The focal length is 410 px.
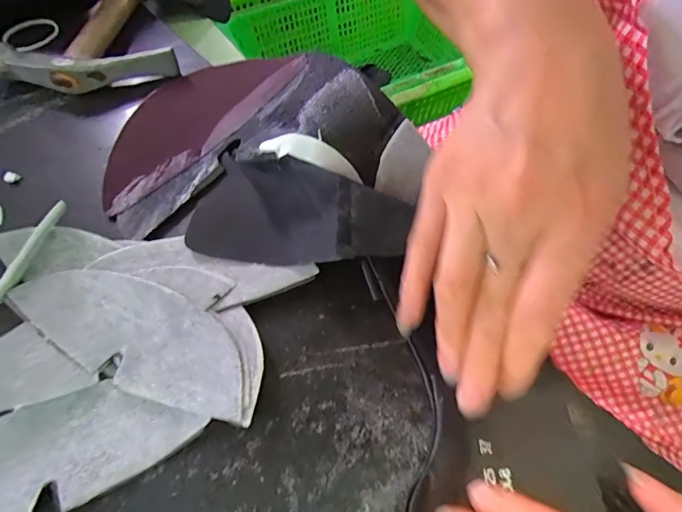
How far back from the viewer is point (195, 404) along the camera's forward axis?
7.73 inches

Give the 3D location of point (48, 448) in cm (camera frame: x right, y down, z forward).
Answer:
(-13.9, 9.1, 19.7)

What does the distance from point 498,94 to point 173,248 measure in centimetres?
19.2

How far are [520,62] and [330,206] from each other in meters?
0.107

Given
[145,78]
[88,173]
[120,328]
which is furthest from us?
[145,78]

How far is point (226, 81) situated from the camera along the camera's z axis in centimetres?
32.1

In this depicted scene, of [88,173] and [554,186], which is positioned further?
[88,173]

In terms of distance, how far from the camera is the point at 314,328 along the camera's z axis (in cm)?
22.6

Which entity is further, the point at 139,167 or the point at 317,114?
the point at 139,167

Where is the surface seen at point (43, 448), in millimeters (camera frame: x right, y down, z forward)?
(-141, 91, 197)

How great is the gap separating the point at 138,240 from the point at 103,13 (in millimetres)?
249

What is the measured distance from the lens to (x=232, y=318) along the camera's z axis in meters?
0.223

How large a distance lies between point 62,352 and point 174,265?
7.0 centimetres

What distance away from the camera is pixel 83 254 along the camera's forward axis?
243 mm

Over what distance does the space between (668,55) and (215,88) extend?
283 mm

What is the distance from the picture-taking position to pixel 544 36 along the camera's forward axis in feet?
0.556

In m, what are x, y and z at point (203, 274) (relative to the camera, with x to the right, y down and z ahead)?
(-0.078, 0.010, 0.235)

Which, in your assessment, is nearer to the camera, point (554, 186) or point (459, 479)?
point (554, 186)

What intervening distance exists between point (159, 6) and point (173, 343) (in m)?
0.385

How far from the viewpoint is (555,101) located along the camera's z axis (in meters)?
0.165

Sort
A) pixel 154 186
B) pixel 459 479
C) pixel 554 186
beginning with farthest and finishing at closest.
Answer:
pixel 154 186 → pixel 459 479 → pixel 554 186

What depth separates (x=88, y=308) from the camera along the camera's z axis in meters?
0.224

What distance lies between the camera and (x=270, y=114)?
0.886 feet
